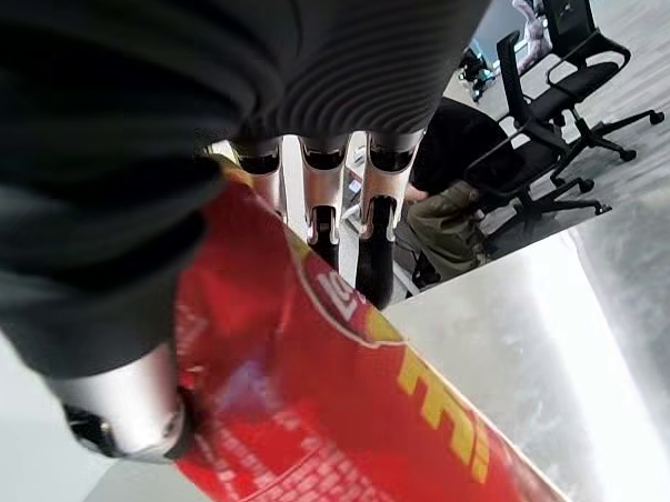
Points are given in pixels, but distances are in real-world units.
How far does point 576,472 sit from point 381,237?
23.0 centimetres

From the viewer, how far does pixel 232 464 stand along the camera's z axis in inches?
3.16

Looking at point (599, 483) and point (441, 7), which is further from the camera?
point (599, 483)

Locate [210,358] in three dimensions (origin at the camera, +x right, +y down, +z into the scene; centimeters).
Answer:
(-3.1, 2.6, 8.4)

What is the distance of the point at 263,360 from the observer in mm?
84

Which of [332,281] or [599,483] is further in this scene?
[599,483]

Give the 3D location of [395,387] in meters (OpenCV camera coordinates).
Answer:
(0.015, 0.035, 0.090)

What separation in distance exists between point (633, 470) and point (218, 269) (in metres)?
0.286

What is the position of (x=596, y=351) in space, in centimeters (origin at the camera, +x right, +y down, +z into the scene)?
(20.8, 8.1, 28.6)

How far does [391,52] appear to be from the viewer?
72 mm

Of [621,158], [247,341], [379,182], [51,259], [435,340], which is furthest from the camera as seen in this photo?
[621,158]

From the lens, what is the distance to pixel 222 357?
0.276 feet

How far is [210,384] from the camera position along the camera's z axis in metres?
0.082

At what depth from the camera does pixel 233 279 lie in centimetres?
8.7

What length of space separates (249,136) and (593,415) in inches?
11.73

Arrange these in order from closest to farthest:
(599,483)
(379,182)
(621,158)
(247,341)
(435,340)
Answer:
(247,341) → (379,182) → (599,483) → (435,340) → (621,158)

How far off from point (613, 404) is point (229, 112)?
31.2cm

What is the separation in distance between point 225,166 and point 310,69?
5.4 cm

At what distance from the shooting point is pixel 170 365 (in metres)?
0.068

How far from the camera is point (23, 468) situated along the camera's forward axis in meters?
0.670

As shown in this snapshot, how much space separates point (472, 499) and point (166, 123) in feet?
0.347

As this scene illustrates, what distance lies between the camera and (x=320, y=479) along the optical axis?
80 mm

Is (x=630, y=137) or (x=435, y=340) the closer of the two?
(x=435, y=340)
